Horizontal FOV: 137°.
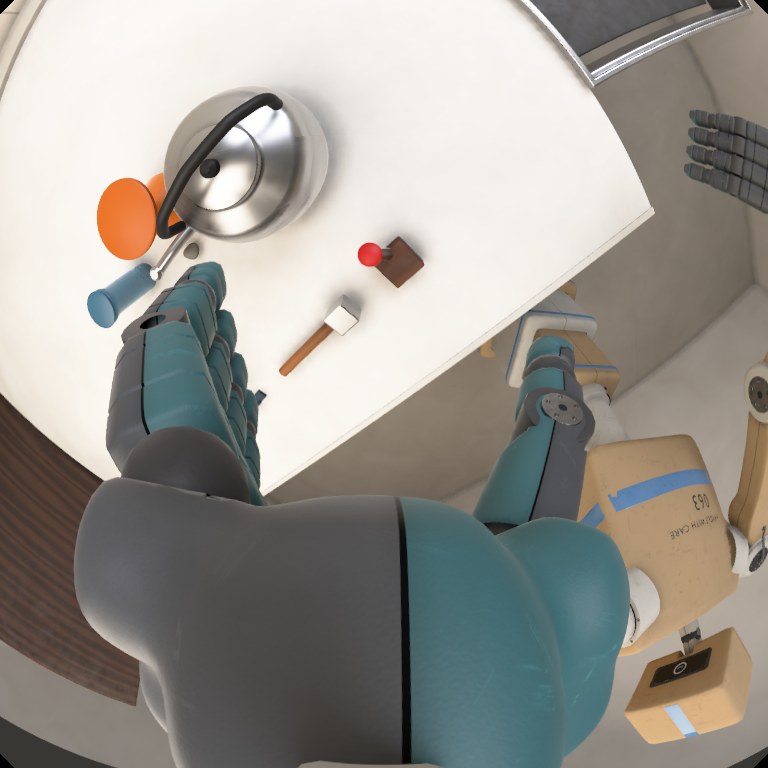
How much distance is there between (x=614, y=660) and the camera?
1.32 inches

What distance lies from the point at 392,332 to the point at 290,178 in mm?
349

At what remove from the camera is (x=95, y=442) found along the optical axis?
853 mm

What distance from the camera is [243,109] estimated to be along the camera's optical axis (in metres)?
0.188

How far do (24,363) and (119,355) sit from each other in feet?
4.323

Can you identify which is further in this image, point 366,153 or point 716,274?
point 716,274

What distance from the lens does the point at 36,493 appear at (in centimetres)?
73.5

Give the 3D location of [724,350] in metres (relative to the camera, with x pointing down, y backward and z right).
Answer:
(-0.230, -1.299, 2.333)

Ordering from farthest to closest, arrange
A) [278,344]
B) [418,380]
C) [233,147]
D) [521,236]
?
[418,380], [278,344], [521,236], [233,147]

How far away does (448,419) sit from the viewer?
2.008 meters

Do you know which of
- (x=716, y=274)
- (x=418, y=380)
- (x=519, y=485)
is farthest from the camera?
(x=716, y=274)

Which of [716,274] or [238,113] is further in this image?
[716,274]

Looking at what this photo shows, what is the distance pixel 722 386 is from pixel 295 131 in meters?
2.489

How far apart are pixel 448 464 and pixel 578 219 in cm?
207.8

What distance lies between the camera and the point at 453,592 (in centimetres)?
2.5

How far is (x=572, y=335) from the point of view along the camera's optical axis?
792 mm

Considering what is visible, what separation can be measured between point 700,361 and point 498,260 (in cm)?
220.1

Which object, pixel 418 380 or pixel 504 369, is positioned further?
pixel 504 369

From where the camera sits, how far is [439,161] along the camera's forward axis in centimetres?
39.8

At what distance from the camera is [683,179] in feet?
3.039

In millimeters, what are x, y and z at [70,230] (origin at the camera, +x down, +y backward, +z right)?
(-335, -401, -684)

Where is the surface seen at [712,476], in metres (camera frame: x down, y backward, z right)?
(0.527, -1.083, 1.870)

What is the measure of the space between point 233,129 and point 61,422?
51.59 inches
